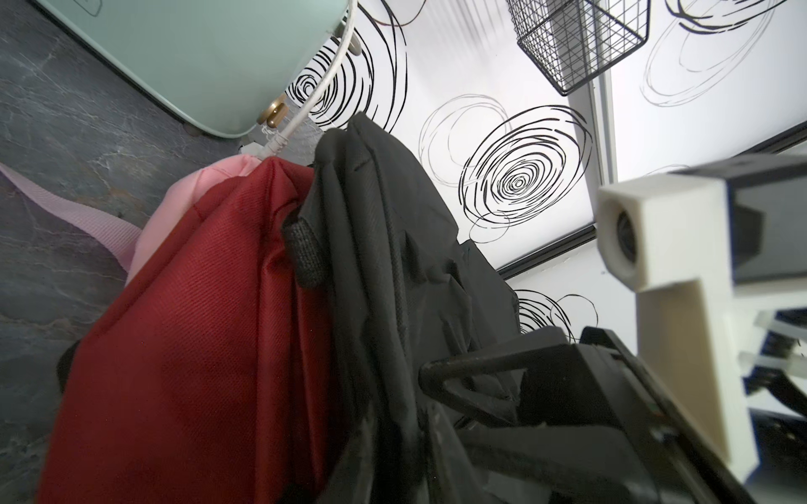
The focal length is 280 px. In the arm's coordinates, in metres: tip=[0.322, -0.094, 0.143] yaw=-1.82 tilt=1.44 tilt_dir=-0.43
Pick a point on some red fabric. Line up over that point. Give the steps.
Red fabric: at (194, 410)
Where the gripper would land: (311, 442)
Gap right in the image ≈ -0.041 m
Gap up in the image ≈ 0.001 m
Image right, in the arm's axes = (cos(yaw), sin(yaw)) = (cos(-1.82), sin(-1.82)) = (-0.247, -0.969)
Image up, in the arm's axes = (-sin(yaw), cos(yaw)) = (0.969, -0.247)
Move = gap right × image right + gap up × image up = -0.041 × (-0.247, -0.969) + 0.001 × (0.969, -0.247) = (0.011, 0.039) m
New position = tip + move = (0.322, -0.094) + (0.011, 0.039) = (0.333, -0.055) m
Distance to move = √(0.011² + 0.039²) = 0.041 m
Lined up before the move (within 0.02 m)? 0.041 ≥ 0.02, so no
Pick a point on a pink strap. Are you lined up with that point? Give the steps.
Pink strap: at (110, 229)
Where the gripper would land: (311, 442)
Gap right in the image ≈ -0.102 m
Gap up in the image ≈ 0.094 m
Image right, in the arm's axes = (cos(yaw), sin(yaw)) = (cos(-1.82), sin(-1.82)) = (-0.247, -0.969)
Image up, in the arm's axes = (-sin(yaw), cos(yaw)) = (0.969, -0.247)
Move = gap right × image right + gap up × image up = -0.102 × (-0.247, -0.969) + 0.094 × (0.969, -0.247) = (0.116, 0.076) m
New position = tip + move = (0.322, -0.094) + (0.116, 0.076) = (0.438, -0.018) m
Distance to move = √(0.116² + 0.076²) = 0.139 m
Lined up (within 0.02 m)? 0.139 ≥ 0.02, so no
